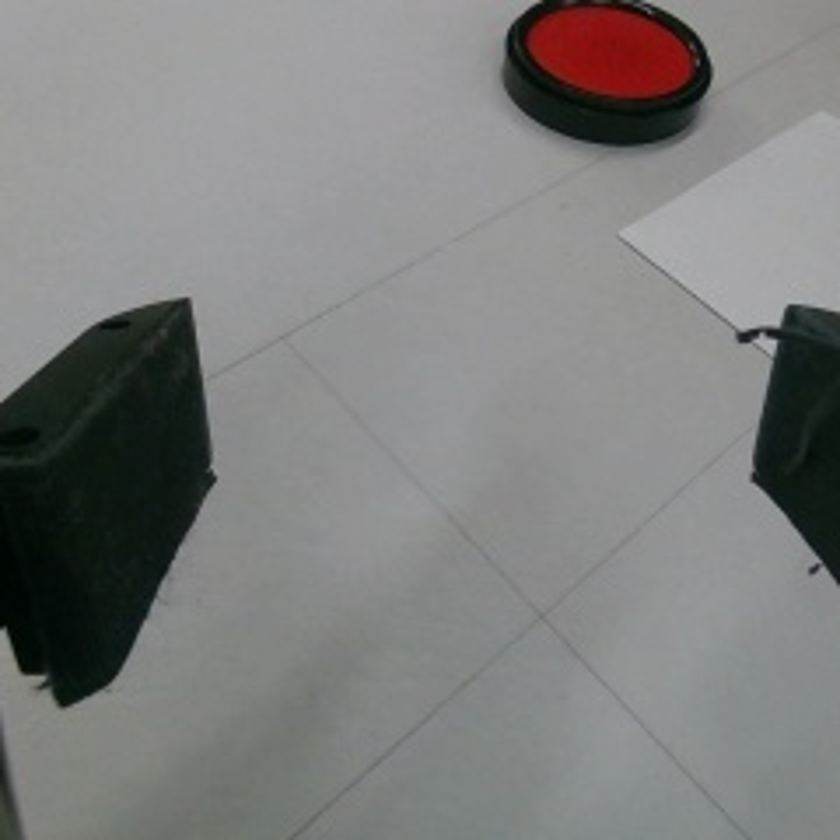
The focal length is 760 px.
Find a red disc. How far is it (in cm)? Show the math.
Pixel: (607, 50)
Edges: (530, 52), (691, 52)
Span in the image = 691 - 530 = 161 px
Actual span ~ 5.6 cm
Distance = focal length * actual span / span in the image = 760 * 5.6 / 161 = 26.4 cm
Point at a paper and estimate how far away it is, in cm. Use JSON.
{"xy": [824, 225], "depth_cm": 23.0}
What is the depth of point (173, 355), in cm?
9.7
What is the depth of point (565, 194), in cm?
22.9
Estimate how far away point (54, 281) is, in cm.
19.4
